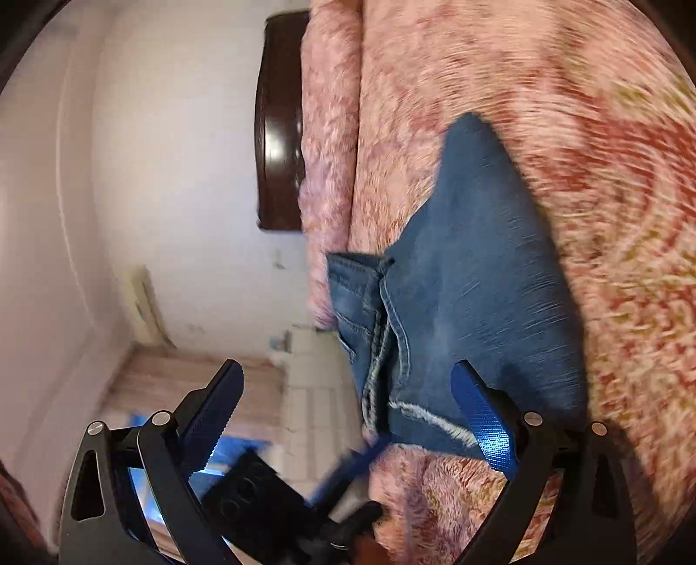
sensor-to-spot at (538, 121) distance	0.1 metres.
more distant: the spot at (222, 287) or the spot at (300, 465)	The spot at (222, 287).
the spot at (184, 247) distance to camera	2.0 metres.
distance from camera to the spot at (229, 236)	2.0 metres.
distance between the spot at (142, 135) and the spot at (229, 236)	1.3 metres.
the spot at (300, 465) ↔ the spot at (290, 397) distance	0.6 metres.
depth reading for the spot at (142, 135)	1.5 metres.
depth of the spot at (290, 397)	1.8 metres.
